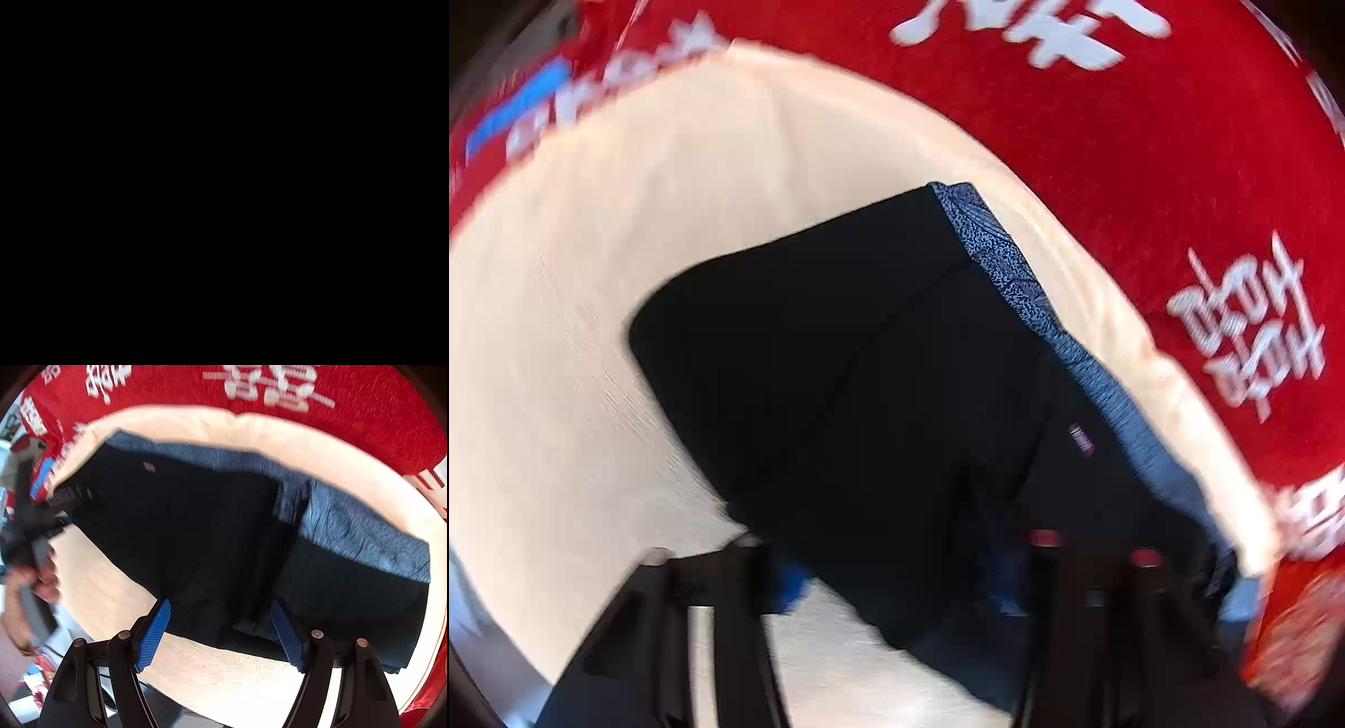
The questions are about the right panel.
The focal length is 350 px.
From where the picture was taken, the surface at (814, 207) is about nineteen centimetres away.
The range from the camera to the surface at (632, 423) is thirteen centimetres.
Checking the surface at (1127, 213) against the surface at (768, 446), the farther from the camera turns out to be the surface at (1127, 213).
